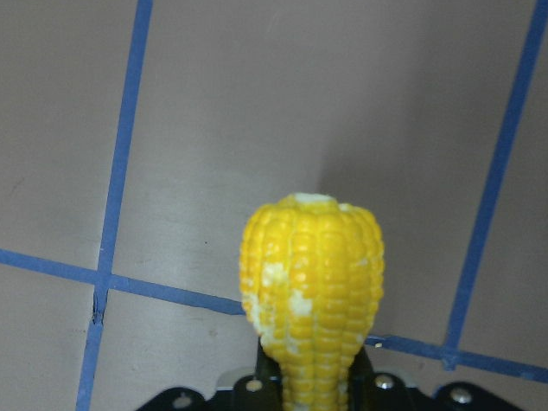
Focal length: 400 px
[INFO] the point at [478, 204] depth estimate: 9.5 inches
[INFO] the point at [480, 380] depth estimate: 10.0 inches
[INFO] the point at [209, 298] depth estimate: 10.4 inches
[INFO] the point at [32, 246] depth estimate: 10.6 inches
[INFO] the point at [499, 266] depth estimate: 9.7 inches
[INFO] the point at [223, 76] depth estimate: 9.7 inches
